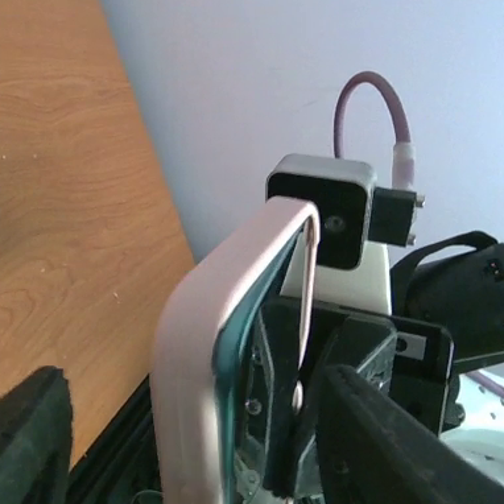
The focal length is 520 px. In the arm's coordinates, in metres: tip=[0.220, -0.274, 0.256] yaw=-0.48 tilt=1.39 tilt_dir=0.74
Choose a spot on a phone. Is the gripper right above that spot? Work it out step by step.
Phone: pixel (201, 368)
Going straight down, the gripper lands at: (194, 397)
Gap right in the image ≈ -0.014 m
Gap up in the image ≈ -0.002 m
Image right, in the arm's axes = (cos(yaw), sin(yaw)) = (cos(-0.48), sin(-0.48)) = (0.887, -0.462)
Image up, in the arm's axes = (-sin(yaw), cos(yaw)) = (0.462, 0.887)
Move = gap right × image right + gap up × image up = -0.014 × (0.887, -0.462) + (-0.002) × (0.462, 0.887) = (-0.013, 0.005) m
Goal = tip + move = (0.220, -0.274) + (-0.013, 0.005) = (0.207, -0.269) m
Distance to move = √((-0.013)² + 0.005²) = 0.014 m
Lined up (within 0.02 m)? 0.014 < 0.02, so yes
